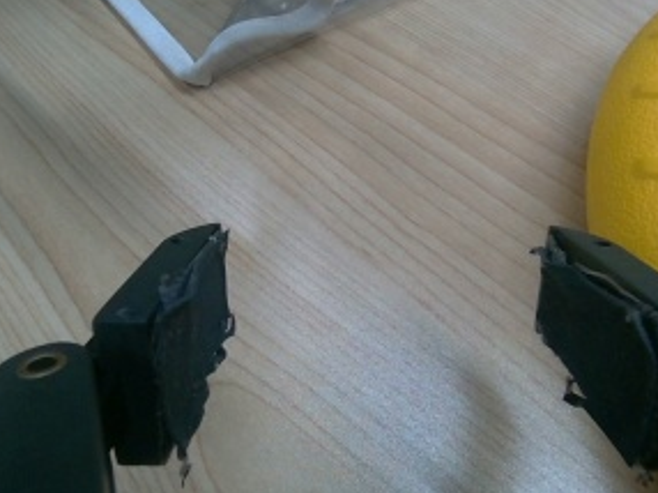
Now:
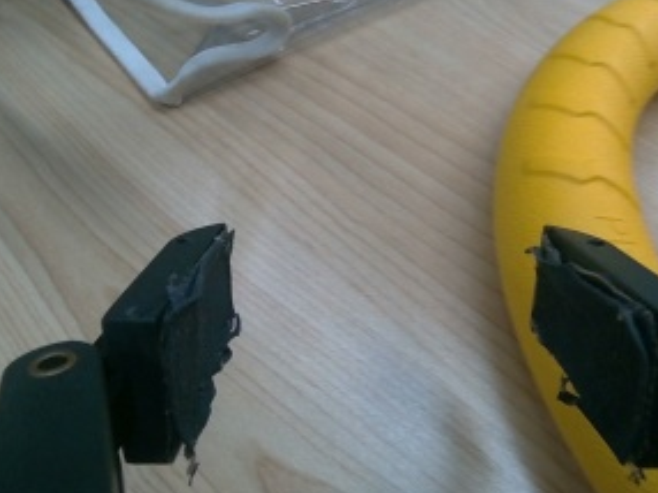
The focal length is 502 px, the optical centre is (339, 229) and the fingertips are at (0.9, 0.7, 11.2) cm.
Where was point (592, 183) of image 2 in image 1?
out of view
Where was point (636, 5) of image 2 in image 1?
out of view
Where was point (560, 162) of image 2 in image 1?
out of view
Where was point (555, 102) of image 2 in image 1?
out of view
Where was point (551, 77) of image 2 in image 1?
[657, 60]
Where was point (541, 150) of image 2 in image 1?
out of view
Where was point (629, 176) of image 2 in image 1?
out of view
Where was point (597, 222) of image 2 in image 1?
out of view
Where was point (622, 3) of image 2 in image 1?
out of view
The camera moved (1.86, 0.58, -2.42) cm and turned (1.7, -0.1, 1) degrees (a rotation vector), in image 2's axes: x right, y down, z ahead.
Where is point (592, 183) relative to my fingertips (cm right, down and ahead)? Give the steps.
In image 1: out of view, so can't triangulate
Depth ≈ 13.2 cm
Right of the camera = (x − centre x) × depth / focal length = (592 − 339) × 13.2 / 502 = 6.7 cm
Down from the camera = (y − centre y) × depth / focal length = (183 − 229) × 13.2 / 502 = -1.2 cm
Offset = (right, down, depth) − fingertips = (6.7, -1.2, 13.2) − (0.9, 0.7, 11.2) = (5.8, -1.9, 2.0) cm
Between the fingers? no
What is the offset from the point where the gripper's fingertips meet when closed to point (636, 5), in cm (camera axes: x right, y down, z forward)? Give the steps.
In image 1: out of view, so can't triangulate
Depth ≈ 18.0 cm
Right of the camera ≈ 10.8 cm
Down from the camera ≈ -8.1 cm
Offset = (right, down, depth) − fingertips = (10.8, -8.1, 18.0) − (0.9, 0.7, 11.2) = (9.9, -8.8, 6.8) cm
Between the fingers? no
